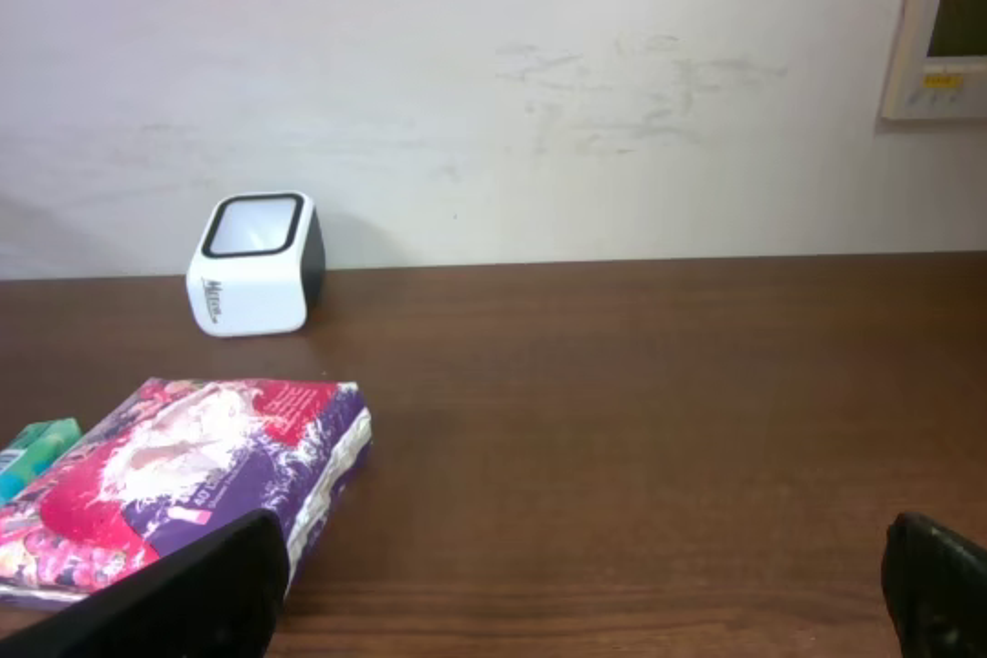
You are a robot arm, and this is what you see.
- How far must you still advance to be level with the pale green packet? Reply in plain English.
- Looks like 18 centimeters.
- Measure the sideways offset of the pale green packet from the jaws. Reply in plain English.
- 28 centimeters left or so.
